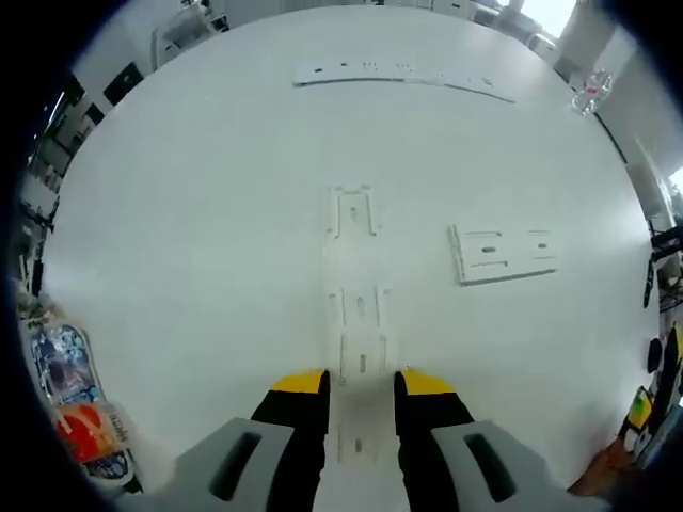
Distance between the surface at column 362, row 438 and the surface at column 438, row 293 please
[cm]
10.9
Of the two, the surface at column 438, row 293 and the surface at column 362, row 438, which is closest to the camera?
surface at column 362, row 438
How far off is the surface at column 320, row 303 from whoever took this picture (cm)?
14.4
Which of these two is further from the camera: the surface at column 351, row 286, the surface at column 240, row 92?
surface at column 240, row 92
